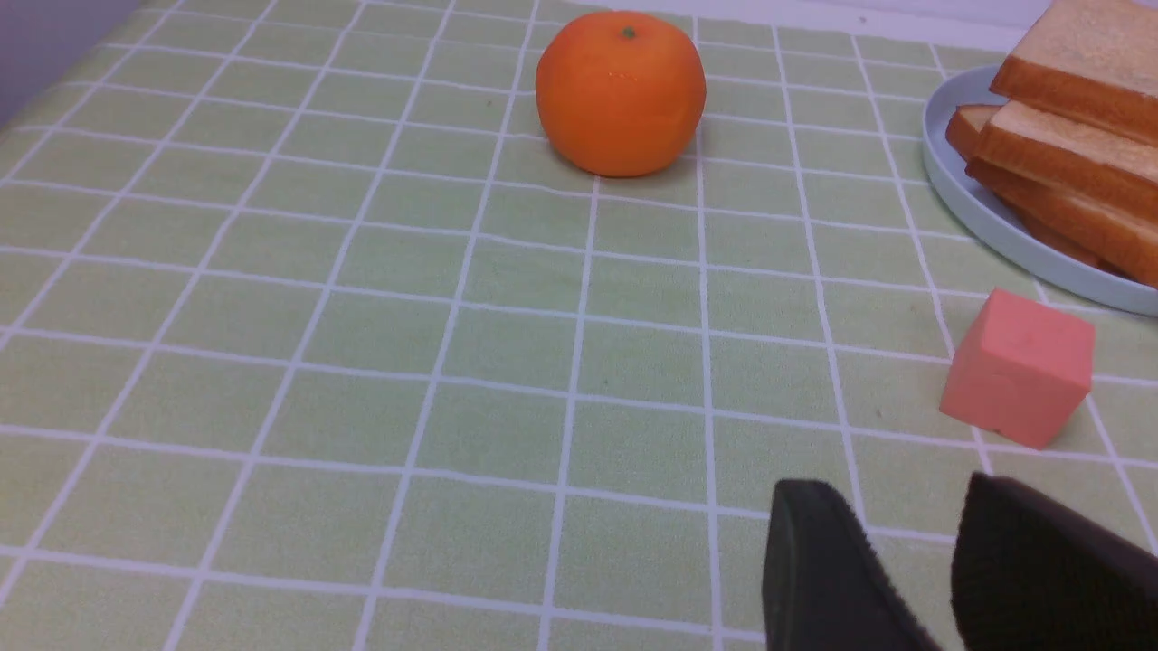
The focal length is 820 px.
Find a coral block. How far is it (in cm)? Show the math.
Position in the image: (1019, 382)
Edges: (998, 433), (1048, 308)
Apparent span = √((1048 - 998)² + (433 - 308)²) = 135 px
Real span ≈ 4.7 cm
Depth = focal length × real span / apparent span = 820 × 4.7 / 135 = 28.5 cm
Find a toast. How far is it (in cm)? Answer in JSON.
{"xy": [1079, 69], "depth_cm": 34.6}
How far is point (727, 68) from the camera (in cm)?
45.5
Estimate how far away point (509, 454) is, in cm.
26.6
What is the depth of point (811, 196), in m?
0.380
